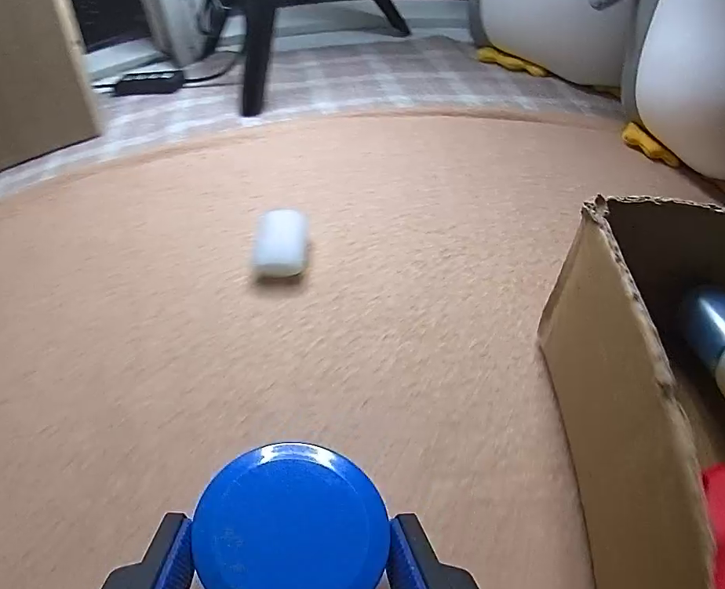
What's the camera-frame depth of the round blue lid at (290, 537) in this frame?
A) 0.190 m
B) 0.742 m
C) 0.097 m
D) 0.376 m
C) 0.097 m
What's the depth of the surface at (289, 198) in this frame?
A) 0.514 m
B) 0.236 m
B) 0.236 m
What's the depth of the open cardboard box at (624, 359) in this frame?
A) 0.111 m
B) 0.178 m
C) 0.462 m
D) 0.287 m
A) 0.111 m
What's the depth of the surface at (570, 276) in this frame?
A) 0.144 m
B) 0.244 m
A) 0.144 m
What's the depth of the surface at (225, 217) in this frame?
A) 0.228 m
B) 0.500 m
A) 0.228 m
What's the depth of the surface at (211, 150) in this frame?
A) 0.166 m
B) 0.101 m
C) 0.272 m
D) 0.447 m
C) 0.272 m
